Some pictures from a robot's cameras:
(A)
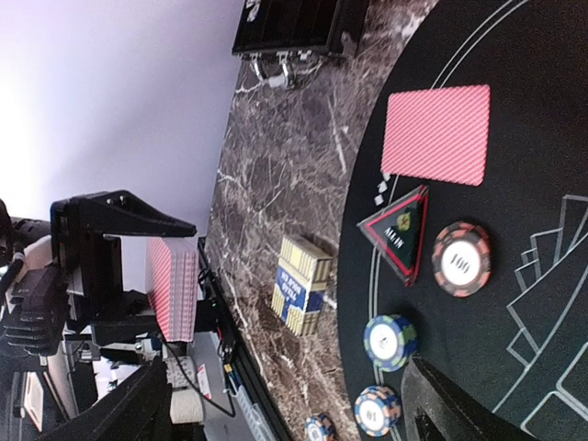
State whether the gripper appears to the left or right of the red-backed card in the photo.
left
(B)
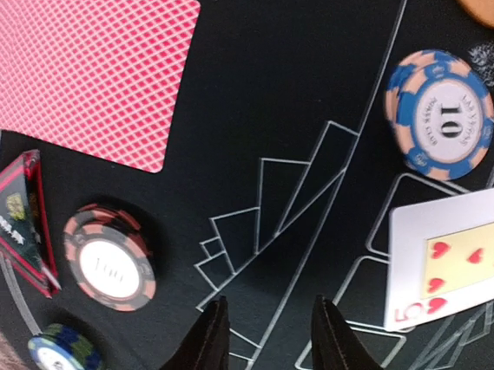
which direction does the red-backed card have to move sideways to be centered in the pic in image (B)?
right
